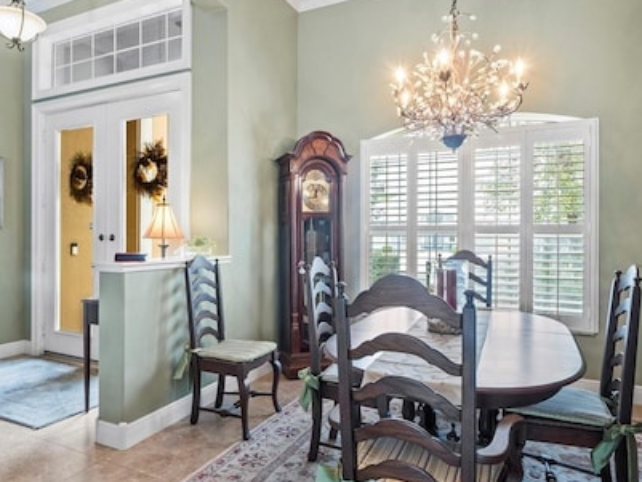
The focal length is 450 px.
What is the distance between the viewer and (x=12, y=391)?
3481mm

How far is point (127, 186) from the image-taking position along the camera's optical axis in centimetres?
414

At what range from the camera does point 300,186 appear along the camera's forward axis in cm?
399

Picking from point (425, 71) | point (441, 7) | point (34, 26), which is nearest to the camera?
point (425, 71)

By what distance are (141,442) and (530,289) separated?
3079 mm

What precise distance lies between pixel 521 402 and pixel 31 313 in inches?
188

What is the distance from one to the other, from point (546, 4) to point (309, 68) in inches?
81.4

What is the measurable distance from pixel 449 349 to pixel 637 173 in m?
2.48

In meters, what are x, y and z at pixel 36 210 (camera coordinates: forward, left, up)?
(4.52, 2.99, 0.32)

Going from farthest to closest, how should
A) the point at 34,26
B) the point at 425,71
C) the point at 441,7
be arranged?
1. the point at 441,7
2. the point at 34,26
3. the point at 425,71

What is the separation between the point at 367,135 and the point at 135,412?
3.00m

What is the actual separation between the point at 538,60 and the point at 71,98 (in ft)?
13.9

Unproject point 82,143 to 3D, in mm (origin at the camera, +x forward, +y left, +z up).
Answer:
(4384, 2421, 989)

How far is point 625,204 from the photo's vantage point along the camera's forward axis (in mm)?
3500

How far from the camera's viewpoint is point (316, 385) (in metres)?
2.35

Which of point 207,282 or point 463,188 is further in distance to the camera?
point 463,188

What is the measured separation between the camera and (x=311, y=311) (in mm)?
2234

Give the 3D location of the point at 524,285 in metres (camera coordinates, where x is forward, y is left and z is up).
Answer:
(3.75, -1.62, -0.36)

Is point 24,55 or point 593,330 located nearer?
point 593,330

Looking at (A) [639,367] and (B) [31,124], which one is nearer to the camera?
(A) [639,367]

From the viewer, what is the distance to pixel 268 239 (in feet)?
13.3

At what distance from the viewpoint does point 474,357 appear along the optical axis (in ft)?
3.98

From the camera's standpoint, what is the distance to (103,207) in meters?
4.23
